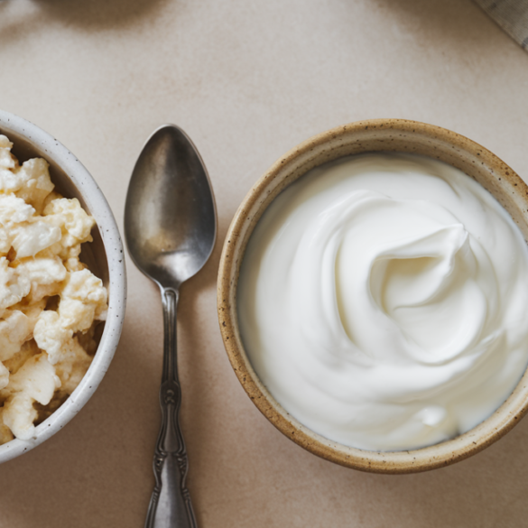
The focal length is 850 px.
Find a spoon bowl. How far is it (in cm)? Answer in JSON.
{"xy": [169, 210], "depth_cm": 32.3}
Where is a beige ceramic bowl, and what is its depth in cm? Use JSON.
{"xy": [498, 189], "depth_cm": 27.3}
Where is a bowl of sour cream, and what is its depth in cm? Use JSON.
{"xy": [393, 297], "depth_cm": 26.8}
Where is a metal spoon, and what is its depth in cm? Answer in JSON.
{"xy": [169, 262], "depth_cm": 32.2}
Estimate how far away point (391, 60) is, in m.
0.336
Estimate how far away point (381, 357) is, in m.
0.265
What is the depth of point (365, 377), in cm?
26.6
